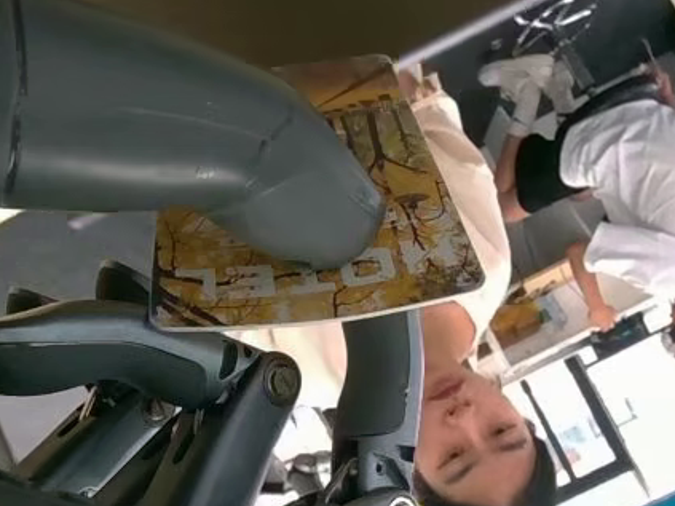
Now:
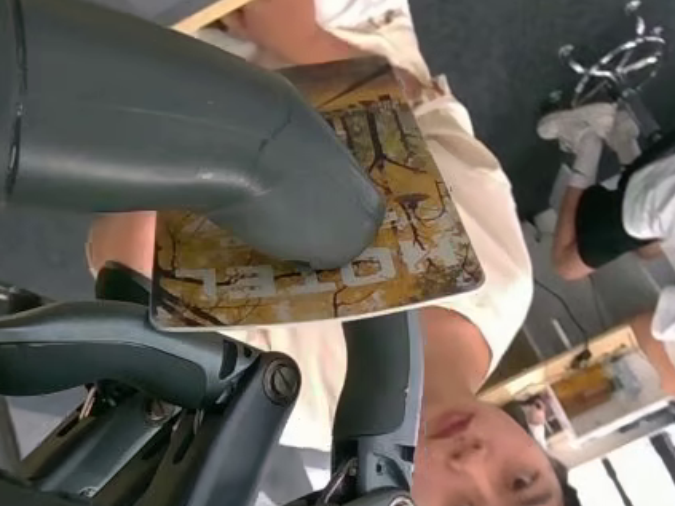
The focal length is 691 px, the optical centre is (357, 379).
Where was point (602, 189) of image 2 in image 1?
[540, 138]
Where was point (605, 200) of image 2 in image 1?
[543, 149]
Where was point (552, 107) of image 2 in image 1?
[494, 55]
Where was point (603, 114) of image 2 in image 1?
[543, 65]
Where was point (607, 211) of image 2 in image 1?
[545, 160]
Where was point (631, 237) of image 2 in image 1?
[566, 185]
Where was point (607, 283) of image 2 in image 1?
[539, 223]
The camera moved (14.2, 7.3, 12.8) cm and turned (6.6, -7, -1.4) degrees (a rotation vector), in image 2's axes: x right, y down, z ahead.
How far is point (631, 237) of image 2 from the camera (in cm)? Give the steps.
Same point in image 1: (566, 185)
Lens distortion: small
With the camera's turn undone = (566, 185) rotated by (-6.6, 7, 1.4) degrees = (659, 268)
Parallax in y = 268 - 237 = 31 px
Pixels from centre = 268 - 379 = -111 px
Depth = (focal length * move down - pixels from centre * move ahead) / parallax = (691 * 7.3 - (-111) * 12.8) / 31 = (5044.3 - (-1420.8)) / 31 = 6465.1 / 31 = 208.6 cm
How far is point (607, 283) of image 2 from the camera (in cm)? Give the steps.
Same point in image 1: (539, 223)
Lens distortion: small
With the camera's turn undone = (539, 223) rotated by (-6.6, 7, 1.4) degrees = (631, 306)
Parallax in x = 631 - 607 = 24 px
Pixels from centre = 631 - 357 = 274 px
Depth = (focal length * move right - pixels from centre * move ahead) / parallax = (691 * 14.2 - 274 * 12.8) / 24 = (9812.2 - 3507.2) / 24 = 6305 / 24 = 262.7 cm
